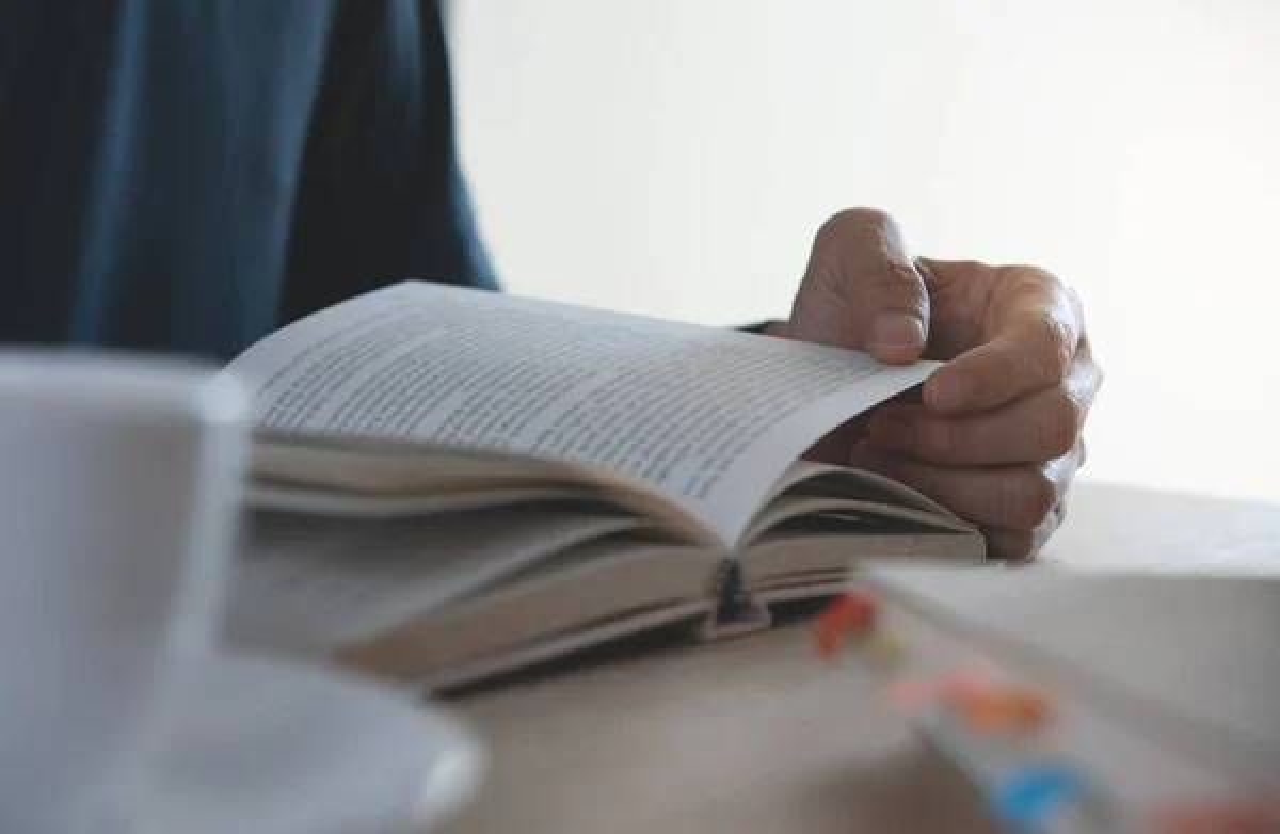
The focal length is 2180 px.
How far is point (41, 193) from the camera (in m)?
0.77
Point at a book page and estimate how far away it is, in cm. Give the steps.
Pixel: (570, 391)
Opposite edges: (237, 359), (922, 378)
Span in the image = √((922 - 237)² + (378 - 359)²) = 685 px
Physical span ≈ 17.8 cm
Depth = focal length · physical span / span in the image = 2180 · 17.8 / 685 = 56.6 cm
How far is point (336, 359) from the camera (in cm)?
58.6
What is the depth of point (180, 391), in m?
0.34
